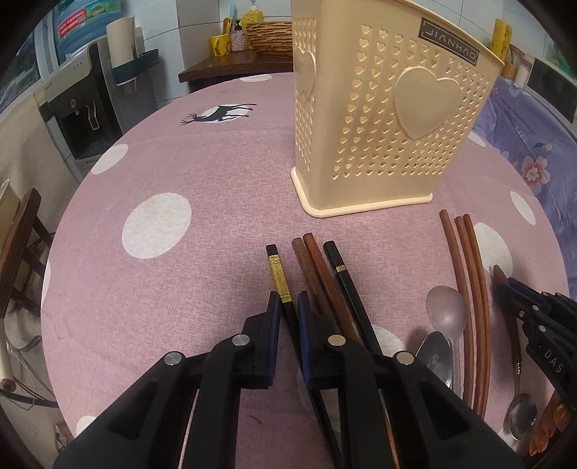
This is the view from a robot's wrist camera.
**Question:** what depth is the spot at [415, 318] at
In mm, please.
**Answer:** roughly 123 millimetres

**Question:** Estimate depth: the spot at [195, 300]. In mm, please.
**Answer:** roughly 129 millimetres

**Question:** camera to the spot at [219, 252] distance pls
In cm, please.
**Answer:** roughly 14.8 centimetres

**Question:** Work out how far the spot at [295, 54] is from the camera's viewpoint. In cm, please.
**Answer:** roughly 10.1 centimetres

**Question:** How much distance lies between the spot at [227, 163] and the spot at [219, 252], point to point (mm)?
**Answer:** roughly 101 millimetres

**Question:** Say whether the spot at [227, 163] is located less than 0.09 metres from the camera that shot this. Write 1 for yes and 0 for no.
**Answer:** 0

